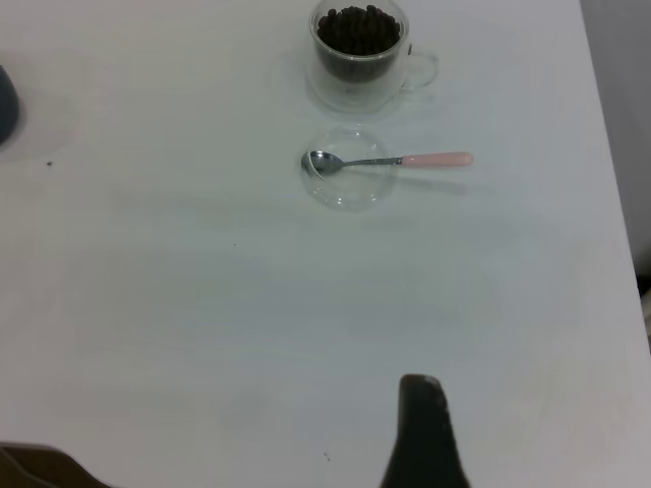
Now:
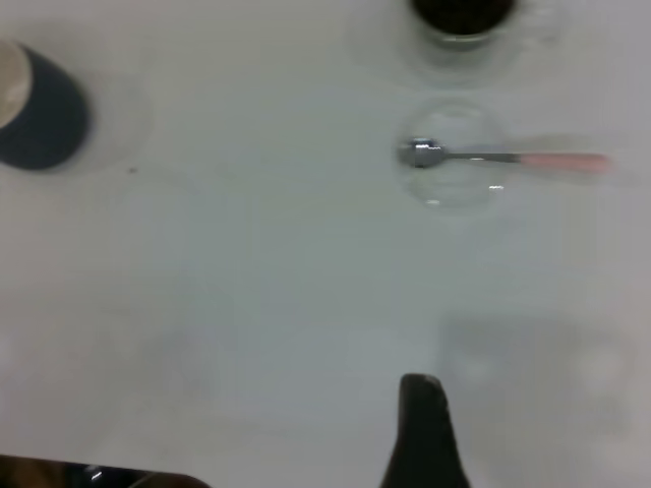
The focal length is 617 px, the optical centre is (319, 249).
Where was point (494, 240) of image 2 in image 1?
[384, 233]
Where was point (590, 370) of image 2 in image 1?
[472, 342]
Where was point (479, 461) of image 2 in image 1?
[372, 428]
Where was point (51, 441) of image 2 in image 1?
out of view
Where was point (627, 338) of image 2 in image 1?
[503, 315]
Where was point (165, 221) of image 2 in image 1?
[75, 207]
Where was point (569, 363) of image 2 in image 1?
[453, 336]
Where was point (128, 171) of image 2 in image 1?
[47, 165]
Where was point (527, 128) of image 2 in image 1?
[410, 152]
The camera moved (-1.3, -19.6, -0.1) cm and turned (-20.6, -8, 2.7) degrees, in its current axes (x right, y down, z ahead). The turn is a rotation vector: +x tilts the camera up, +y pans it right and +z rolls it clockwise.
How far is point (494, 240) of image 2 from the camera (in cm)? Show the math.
In image 1: (384, 233)
Lens distortion: small
Corrected for the turn = (384, 233) rotated by (20.6, 8, -2.7) degrees = (476, -11)
Parallax in y = -11 − 240 = -251 px
Pixels from centre = -11 − 249 = -260 px
Depth = (focal length × move down − pixels from centre × move ahead) / parallax = (617 × (-19.6) − (-260) × (-0.1)) / (-251) = (-12093.2 − 26) / (-251) = -12119.2 / (-251) = 48.3 cm
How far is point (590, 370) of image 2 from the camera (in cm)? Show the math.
In image 1: (472, 342)
Lens distortion: small
Corrected for the turn = (472, 342) rotated by (20.6, 8, -2.7) degrees = (570, 106)
Parallax in y = 106 − 370 = -264 px
Pixels from centre = 106 − 249 = -143 px
Depth = (focal length × move down − pixels from centre × move ahead) / parallax = (617 × (-19.6) − (-143) × (-0.1)) / (-264) = (-12093.2 − 14.3) / (-264) = -12107.5 / (-264) = 45.9 cm
